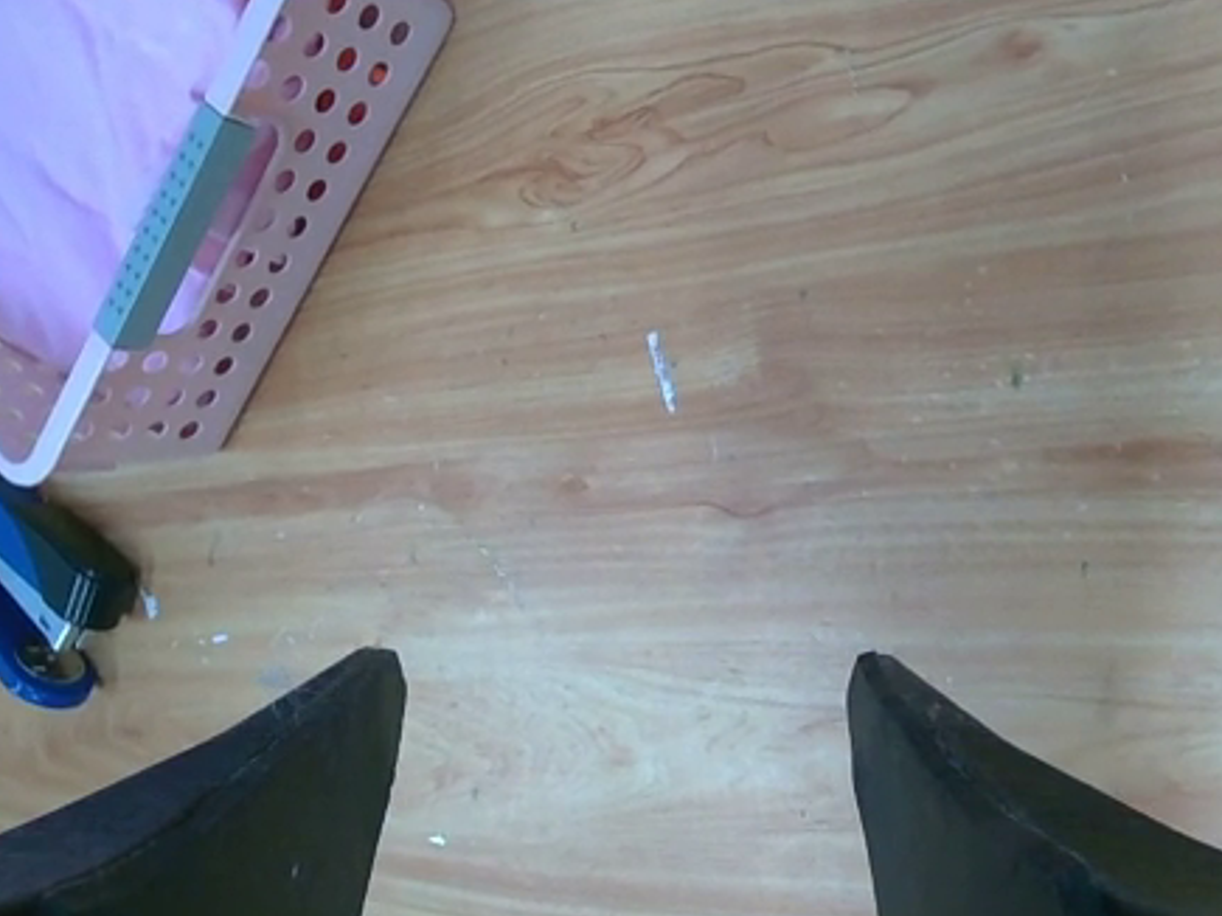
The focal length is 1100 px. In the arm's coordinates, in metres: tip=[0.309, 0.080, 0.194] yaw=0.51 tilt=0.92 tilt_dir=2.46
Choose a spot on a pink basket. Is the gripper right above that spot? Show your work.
Pink basket: at (344, 35)
Where the gripper would land: (924, 585)
Error right in the picture ≈ -0.168 m
Error up in the picture ≈ 0.166 m
Picture right, in the arm's axes = (cos(yaw), sin(yaw)) = (cos(0.51), sin(0.51)) = (0.873, 0.488)
Picture up, in the arm's axes = (-sin(yaw), cos(yaw)) = (-0.488, 0.873)
Move = error right × picture right + error up × picture up = -0.168 × (0.873, 0.488) + 0.166 × (-0.488, 0.873) = (-0.228, 0.063) m
New position = tip + move = (0.309, 0.080) + (-0.228, 0.063) = (0.081, 0.143) m
Distance to move = √((-0.228)² + 0.063²) = 0.237 m
Lined up (within 0.02 m)? 0.237 ≥ 0.02, so no
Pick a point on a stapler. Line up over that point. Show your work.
Stapler: at (23, 571)
Where the gripper would land: (924, 585)
Error right in the picture ≈ -0.363 m
Error up in the picture ≈ -0.006 m
Picture right, in the arm's axes = (cos(yaw), sin(yaw)) = (cos(0.51), sin(0.51)) = (0.873, 0.488)
Picture up, in the arm's axes = (-sin(yaw), cos(yaw)) = (-0.488, 0.873)
Move = error right × picture right + error up × picture up = -0.363 × (0.873, 0.488) + (-0.006) × (-0.488, 0.873) = (-0.314, -0.182) m
New position = tip + move = (0.309, 0.080) + (-0.314, -0.182) = (-0.005, -0.102) m
Distance to move = √((-0.314)² + (-0.182)²) = 0.363 m
Lined up before the move (within 0.02 m)? 0.363 ≥ 0.02, so no
